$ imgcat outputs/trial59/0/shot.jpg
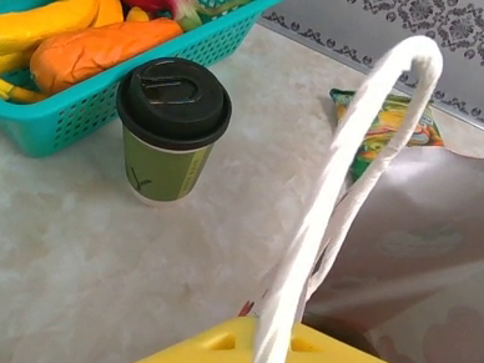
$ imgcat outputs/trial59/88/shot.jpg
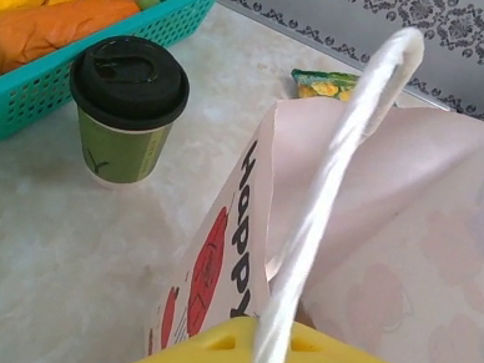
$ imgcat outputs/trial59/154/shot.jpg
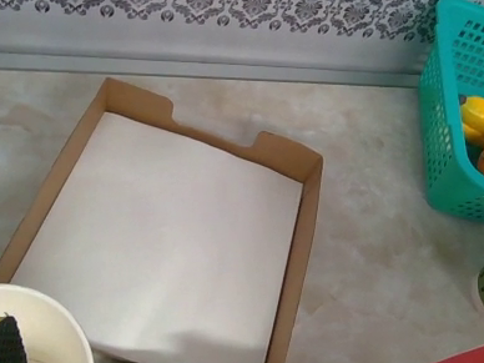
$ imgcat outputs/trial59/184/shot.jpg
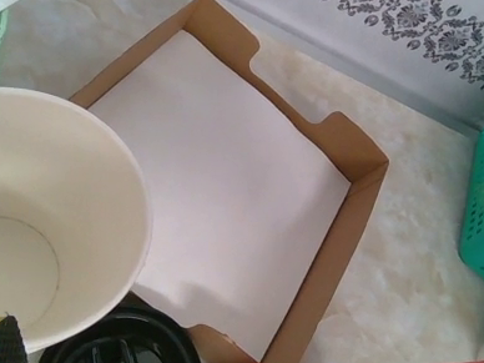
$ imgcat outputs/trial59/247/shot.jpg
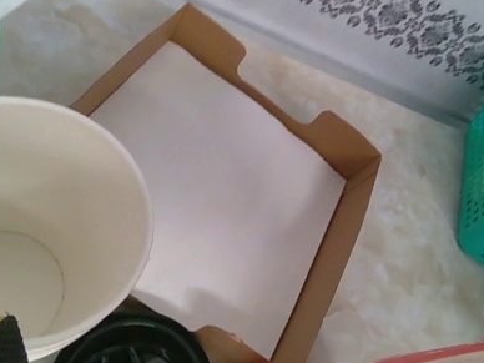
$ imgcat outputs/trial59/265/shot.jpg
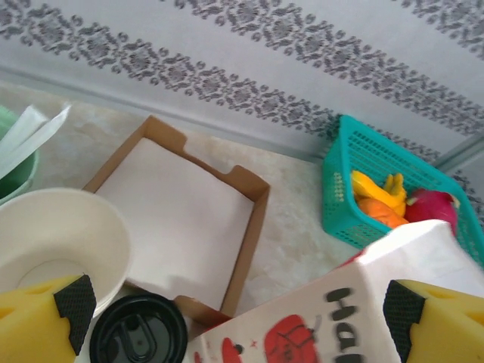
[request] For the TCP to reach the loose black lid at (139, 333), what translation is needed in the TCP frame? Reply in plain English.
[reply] Getting the fingertips onto the loose black lid at (139, 333) requires moving 10.0 cm to the left, 19.5 cm down and 13.2 cm forward.
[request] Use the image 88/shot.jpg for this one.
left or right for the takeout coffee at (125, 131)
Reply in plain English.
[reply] The lateral correction needed for the takeout coffee at (125, 131) is to the left.
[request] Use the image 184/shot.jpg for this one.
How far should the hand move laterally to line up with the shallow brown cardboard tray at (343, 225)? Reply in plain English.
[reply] The left/right displacement of the shallow brown cardboard tray at (343, 225) relative to the tool tip is 6.5 cm to the right.
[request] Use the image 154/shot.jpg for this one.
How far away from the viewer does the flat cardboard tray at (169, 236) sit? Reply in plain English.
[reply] The flat cardboard tray at (169, 236) has a depth from the camera of 41.3 cm.
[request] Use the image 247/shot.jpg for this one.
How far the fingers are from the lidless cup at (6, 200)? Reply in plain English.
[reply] The Euclidean distance from the gripper fingertips to the lidless cup at (6, 200) is 17.5 cm.
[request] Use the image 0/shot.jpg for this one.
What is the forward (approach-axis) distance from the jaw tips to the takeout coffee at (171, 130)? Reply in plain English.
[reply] Projected onto the approach axis, the distance from the fingertips to the takeout coffee at (171, 130) comes to 26.1 cm.
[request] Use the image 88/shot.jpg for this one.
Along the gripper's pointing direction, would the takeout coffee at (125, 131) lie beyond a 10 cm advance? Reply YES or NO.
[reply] YES
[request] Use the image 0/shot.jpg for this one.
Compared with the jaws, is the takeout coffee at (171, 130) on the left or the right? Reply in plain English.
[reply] To center on the takeout coffee at (171, 130), the arm must translate left.
